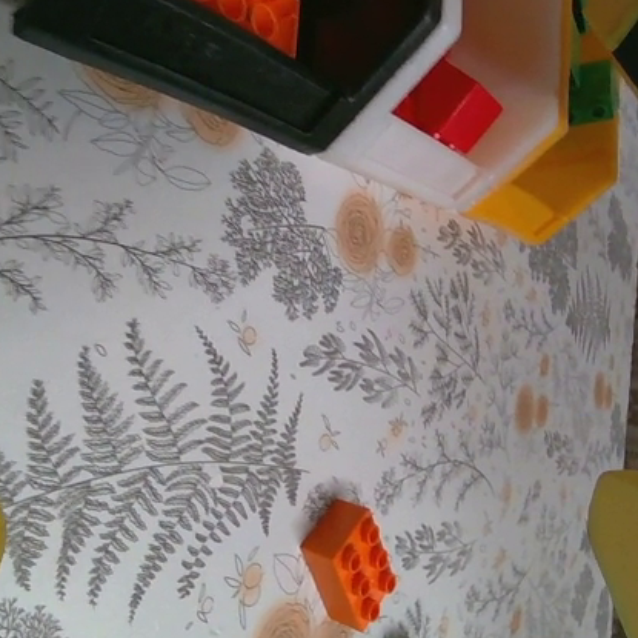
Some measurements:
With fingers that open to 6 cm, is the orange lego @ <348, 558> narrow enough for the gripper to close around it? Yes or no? yes
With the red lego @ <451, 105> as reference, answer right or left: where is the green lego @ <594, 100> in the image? right
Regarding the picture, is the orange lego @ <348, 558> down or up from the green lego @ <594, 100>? down
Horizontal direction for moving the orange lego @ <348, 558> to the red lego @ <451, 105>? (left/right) right
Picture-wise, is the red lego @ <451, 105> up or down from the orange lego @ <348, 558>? up
